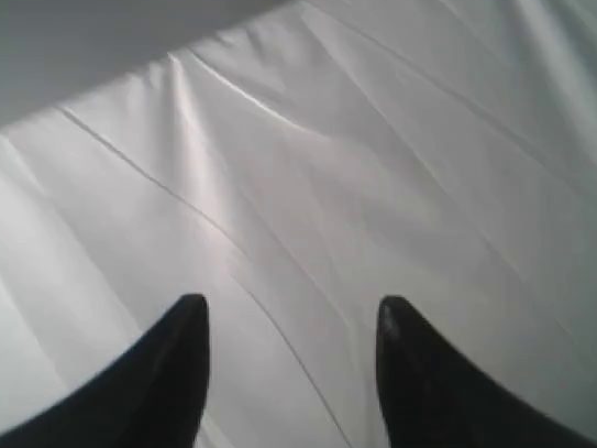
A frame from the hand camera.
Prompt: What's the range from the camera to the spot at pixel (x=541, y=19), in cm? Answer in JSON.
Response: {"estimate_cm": 99.3}

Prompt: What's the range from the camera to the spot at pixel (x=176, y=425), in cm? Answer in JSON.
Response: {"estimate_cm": 9.4}

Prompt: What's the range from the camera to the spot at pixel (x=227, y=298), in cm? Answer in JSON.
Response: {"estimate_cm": 80.6}

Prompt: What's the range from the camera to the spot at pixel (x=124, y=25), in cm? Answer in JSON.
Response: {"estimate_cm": 93.9}

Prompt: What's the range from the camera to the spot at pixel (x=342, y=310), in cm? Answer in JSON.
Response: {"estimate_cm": 82.5}

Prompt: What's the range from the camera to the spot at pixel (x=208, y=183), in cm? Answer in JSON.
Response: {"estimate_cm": 85.4}

